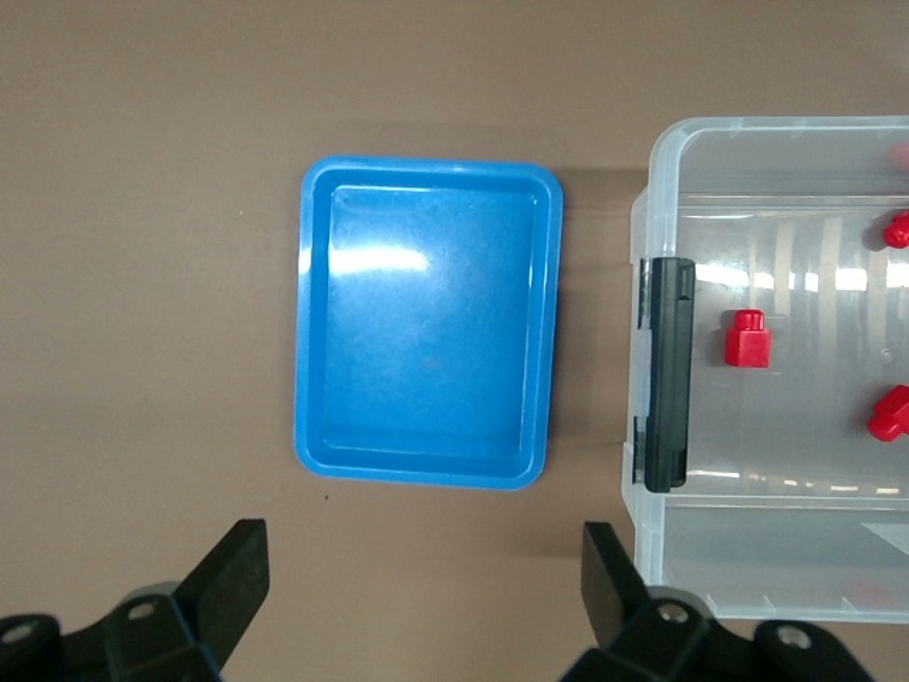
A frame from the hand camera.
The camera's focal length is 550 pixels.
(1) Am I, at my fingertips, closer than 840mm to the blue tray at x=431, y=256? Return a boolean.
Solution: True
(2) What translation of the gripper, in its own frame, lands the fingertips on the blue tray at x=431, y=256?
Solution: Left: 20mm, up: 121mm, forward: 431mm
